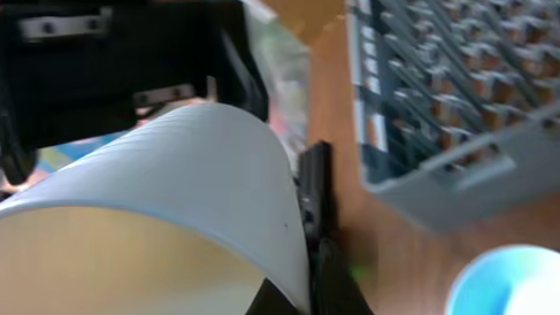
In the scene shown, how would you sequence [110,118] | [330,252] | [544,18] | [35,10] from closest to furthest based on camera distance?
[330,252], [35,10], [110,118], [544,18]

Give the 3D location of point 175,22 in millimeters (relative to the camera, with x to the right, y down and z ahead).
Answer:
(-54, -71, 194)

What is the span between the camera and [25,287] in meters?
0.102

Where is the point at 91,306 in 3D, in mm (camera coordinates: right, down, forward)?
(-55, 43, 114)

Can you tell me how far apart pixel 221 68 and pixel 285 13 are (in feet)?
2.211

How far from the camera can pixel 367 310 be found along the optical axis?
0.200ft

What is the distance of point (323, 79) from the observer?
748mm

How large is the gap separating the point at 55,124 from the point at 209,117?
109 mm

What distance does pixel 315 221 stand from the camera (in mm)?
523

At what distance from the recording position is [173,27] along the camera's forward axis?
195mm

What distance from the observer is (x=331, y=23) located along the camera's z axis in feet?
2.680

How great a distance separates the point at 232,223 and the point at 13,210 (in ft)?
0.135

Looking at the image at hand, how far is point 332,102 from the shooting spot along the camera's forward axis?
679 millimetres

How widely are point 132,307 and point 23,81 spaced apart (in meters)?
0.128

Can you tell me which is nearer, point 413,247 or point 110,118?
point 110,118

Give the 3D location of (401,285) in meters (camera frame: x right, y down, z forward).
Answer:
(0.133, 0.139, 0.405)

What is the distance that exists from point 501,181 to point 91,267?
0.320 metres

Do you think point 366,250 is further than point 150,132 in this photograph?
Yes

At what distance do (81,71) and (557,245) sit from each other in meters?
0.370

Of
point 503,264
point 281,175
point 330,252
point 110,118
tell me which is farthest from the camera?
point 503,264

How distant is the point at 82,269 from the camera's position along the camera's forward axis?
0.114 meters

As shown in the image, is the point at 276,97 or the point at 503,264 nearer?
the point at 503,264

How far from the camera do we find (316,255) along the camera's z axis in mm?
85
